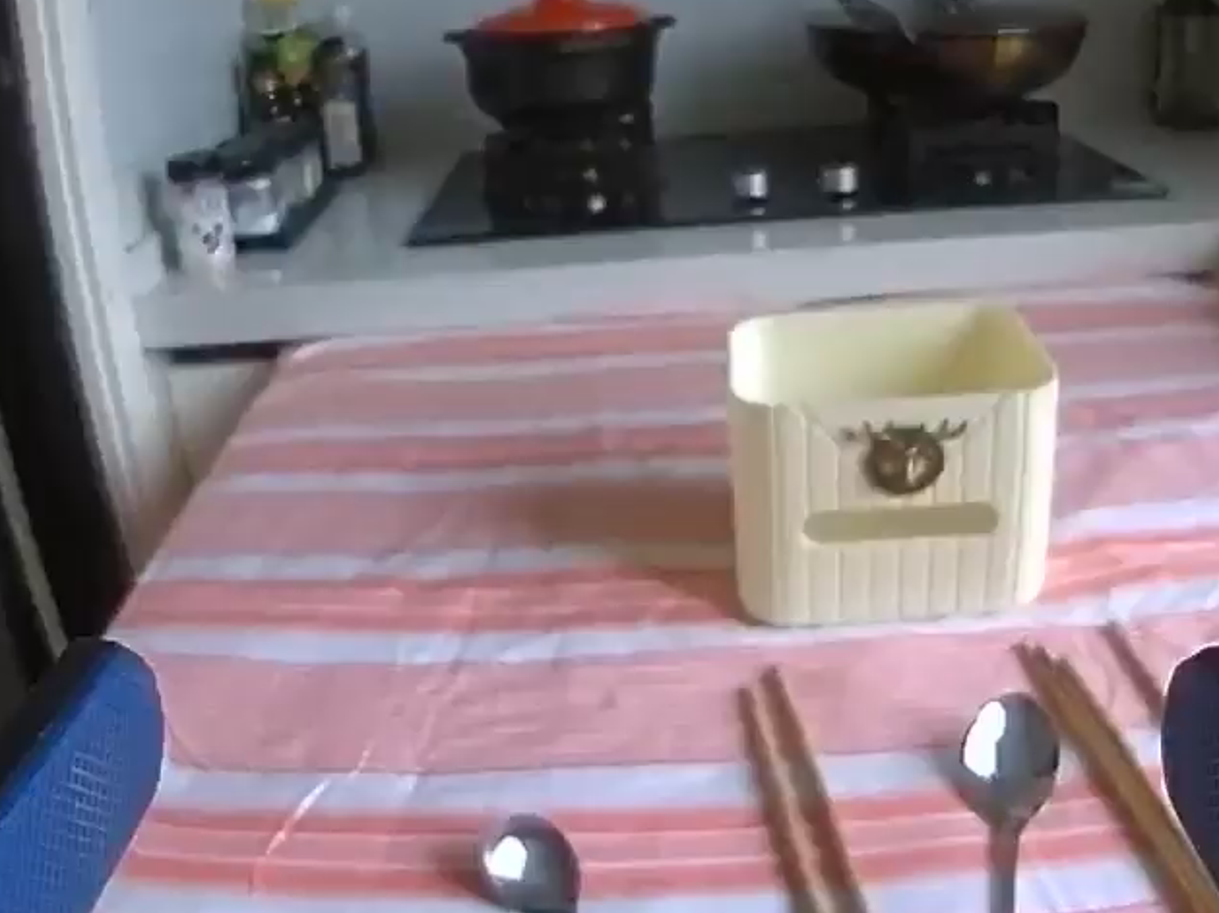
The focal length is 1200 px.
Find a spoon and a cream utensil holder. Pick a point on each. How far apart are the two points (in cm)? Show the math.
Spoon: at (530, 871), depth ≈ 41.0 cm
Cream utensil holder: at (884, 433), depth ≈ 54.2 cm
Difference across the image ≈ 21.5 cm
Depth difference = 54.2 - 41.0 = 13.2 cm
Straight-line distance = sqrt(difference across the image^2 + depth difference^2) = sqrt(21.5^2 + 13.2^2) = 25.2 cm
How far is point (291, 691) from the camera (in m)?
0.545
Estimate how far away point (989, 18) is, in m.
1.175
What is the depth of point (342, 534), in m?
0.688
